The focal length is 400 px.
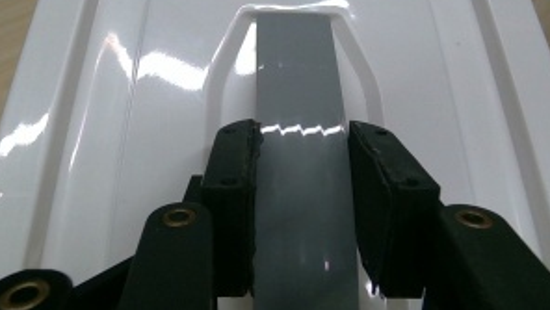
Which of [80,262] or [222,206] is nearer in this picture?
[222,206]

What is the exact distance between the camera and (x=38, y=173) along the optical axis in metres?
0.096

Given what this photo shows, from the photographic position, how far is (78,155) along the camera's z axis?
0.105m

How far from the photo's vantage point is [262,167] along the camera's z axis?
94 millimetres

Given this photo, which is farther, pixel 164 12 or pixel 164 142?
pixel 164 12

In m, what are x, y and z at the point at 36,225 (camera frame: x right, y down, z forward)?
(-0.056, 0.016, 0.094)

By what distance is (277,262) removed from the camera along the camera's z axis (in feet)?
0.286

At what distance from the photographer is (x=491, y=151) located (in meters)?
0.111

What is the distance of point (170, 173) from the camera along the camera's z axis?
10.4cm

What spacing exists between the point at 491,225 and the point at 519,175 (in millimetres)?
49

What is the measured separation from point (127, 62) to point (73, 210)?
0.160ft

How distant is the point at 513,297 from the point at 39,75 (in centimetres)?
11.7

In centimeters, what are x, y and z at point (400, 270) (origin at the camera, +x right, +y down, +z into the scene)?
(2.4, 2.2, 7.7)

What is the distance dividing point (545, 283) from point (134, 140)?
0.094m

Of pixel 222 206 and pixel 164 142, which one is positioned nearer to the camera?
pixel 222 206

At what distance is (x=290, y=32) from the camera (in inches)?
4.56

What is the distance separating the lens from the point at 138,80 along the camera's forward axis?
0.120 m
